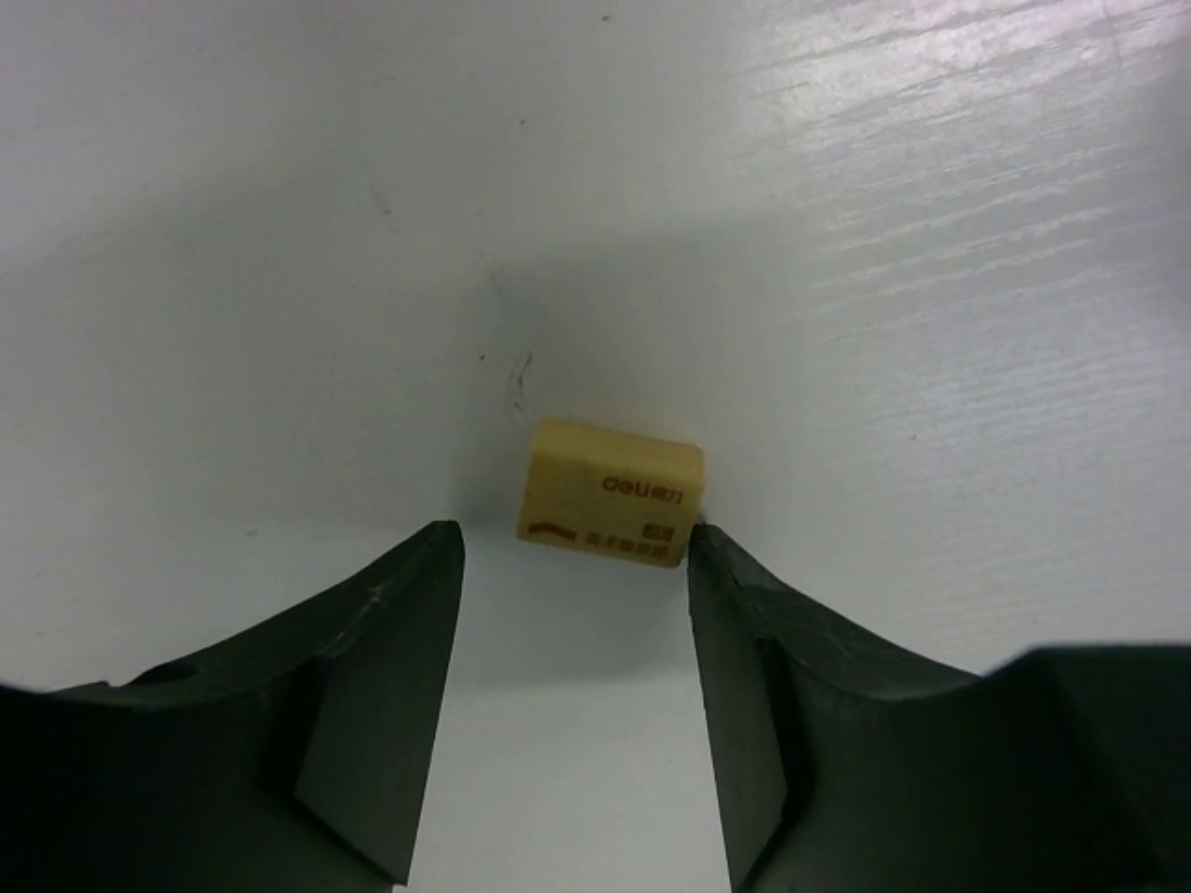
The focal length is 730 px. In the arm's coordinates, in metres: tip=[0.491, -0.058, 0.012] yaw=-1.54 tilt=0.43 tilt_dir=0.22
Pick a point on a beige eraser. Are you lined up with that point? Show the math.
Beige eraser: at (615, 493)
Where the gripper would land: (572, 535)
Offset right in the picture ≈ 0.009 m
Offset up in the picture ≈ 0.016 m
Picture right, in the arm's axes = (cos(yaw), sin(yaw)) = (cos(-1.54), sin(-1.54)) = (0.031, -1.000)
Picture up, in the arm's axes = (-sin(yaw), cos(yaw)) = (1.000, 0.031)
Move = offset right · picture right + offset up · picture up = 0.009 · (0.031, -1.000) + 0.016 · (1.000, 0.031) = (0.016, -0.009) m
Target = tip + move = (0.491, -0.058) + (0.016, -0.009) = (0.507, -0.067) m
Distance to move = √(0.016² + (-0.009)²) = 0.018 m
Lined up (within 0.02 m)? 0.018 < 0.02, so yes
